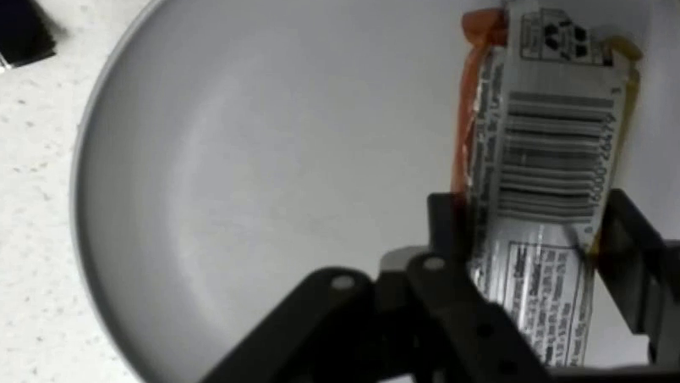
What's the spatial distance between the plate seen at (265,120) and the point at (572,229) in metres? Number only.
0.128

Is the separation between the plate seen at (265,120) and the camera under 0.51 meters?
yes

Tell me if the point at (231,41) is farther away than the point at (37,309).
no

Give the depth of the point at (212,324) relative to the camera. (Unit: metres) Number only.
0.279

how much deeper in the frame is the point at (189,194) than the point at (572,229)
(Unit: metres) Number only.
0.103

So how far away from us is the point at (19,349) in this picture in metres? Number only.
0.294

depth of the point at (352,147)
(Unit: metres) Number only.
0.241

